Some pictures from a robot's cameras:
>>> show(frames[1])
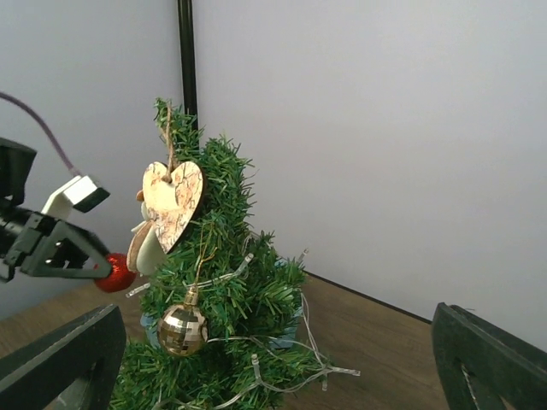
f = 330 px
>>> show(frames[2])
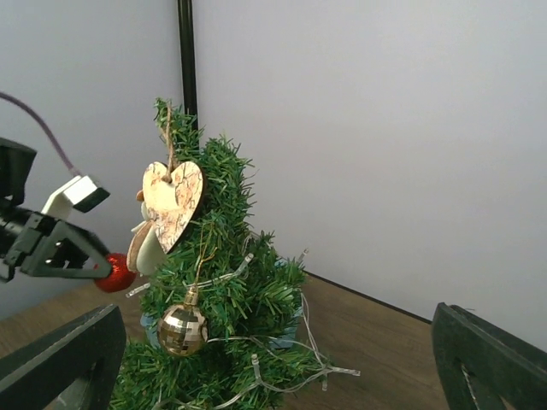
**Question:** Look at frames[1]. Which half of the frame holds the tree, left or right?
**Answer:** left

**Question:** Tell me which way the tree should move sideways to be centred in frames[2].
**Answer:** right

